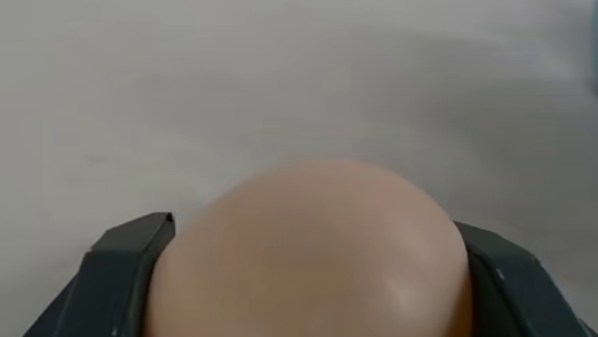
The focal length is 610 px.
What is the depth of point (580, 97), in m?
0.163
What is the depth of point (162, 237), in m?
0.087
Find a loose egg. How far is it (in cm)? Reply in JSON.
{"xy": [306, 326], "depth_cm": 6.6}
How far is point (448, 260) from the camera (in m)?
0.076
